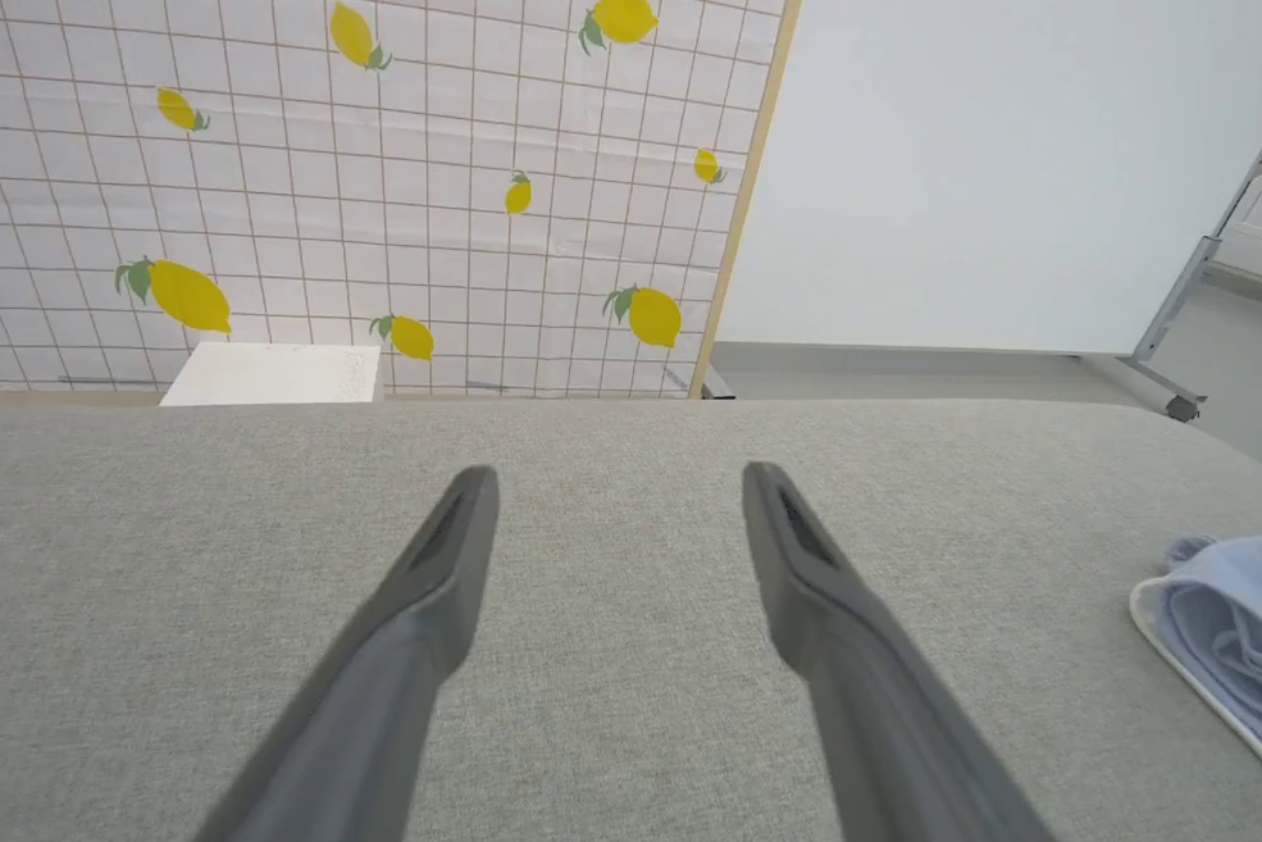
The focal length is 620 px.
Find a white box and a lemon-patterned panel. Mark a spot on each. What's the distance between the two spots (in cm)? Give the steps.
White box: at (276, 374), depth ≈ 73.9 cm
Lemon-patterned panel: at (267, 180), depth ≈ 67.6 cm
Offset across the image ≈ 20.9 cm
Depth offset = 73.9 − 67.6 = 6.3 cm
Straight-line distance = √(offset across the image² + depth offset²) = √(20.9² + 6.3²) = 21.8 cm
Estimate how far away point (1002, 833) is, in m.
0.05
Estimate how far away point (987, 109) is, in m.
1.00
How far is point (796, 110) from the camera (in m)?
0.93
